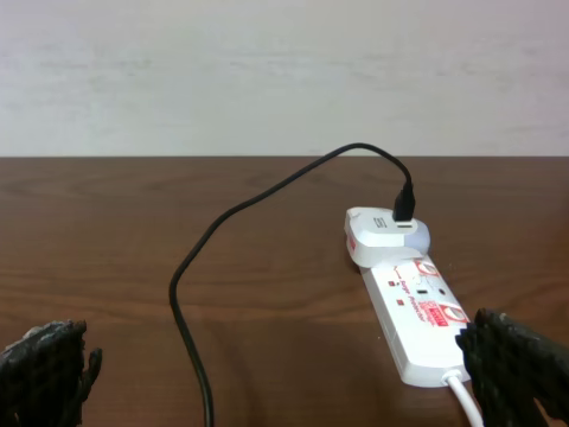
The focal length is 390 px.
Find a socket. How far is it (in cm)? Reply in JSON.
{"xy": [422, 313], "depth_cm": 29.7}
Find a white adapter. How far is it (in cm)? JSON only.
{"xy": [381, 233], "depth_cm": 33.7}
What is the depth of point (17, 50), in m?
0.534
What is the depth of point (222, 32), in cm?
52.8
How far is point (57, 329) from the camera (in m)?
0.088
